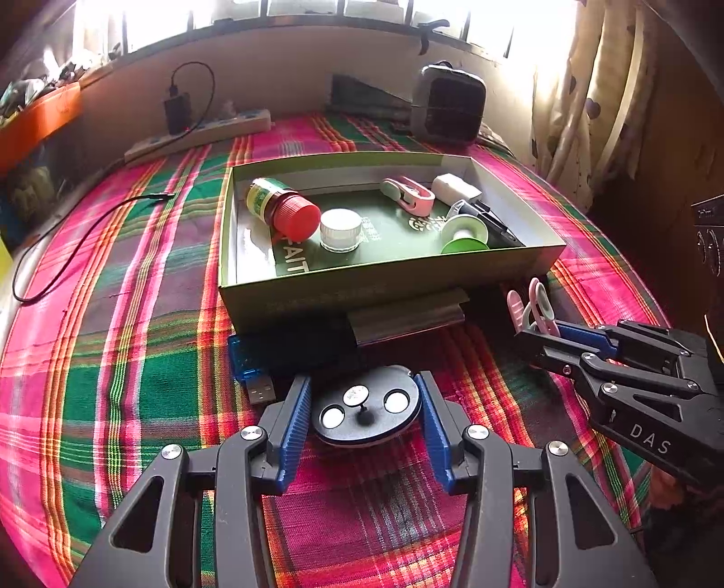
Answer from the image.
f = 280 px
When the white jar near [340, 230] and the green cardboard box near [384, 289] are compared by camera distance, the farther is the white jar.
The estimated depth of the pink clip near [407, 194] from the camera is 8.5 inches.
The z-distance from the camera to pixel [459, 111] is 12.8 inches.
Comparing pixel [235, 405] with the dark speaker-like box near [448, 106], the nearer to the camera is pixel [235, 405].
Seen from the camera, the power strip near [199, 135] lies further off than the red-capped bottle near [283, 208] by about 5.9 inches.
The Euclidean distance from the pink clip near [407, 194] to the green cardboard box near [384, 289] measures 4.5 inches.
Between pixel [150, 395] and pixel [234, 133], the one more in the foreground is pixel [150, 395].
